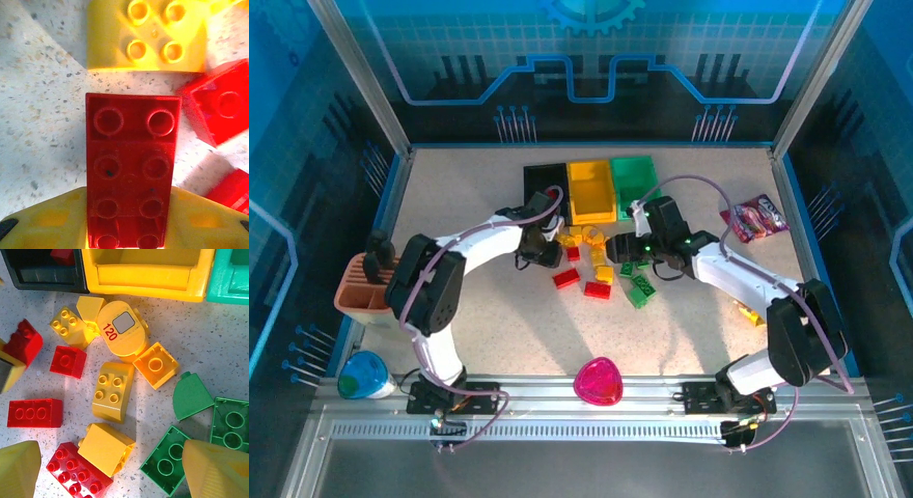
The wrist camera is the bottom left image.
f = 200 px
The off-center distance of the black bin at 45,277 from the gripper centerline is 8.0 cm left.
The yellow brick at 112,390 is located 11.1 cm from the end effector's fingertips.
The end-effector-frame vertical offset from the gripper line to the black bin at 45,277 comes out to 7.0 cm up.
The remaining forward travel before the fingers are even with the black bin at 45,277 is 20.7 cm.
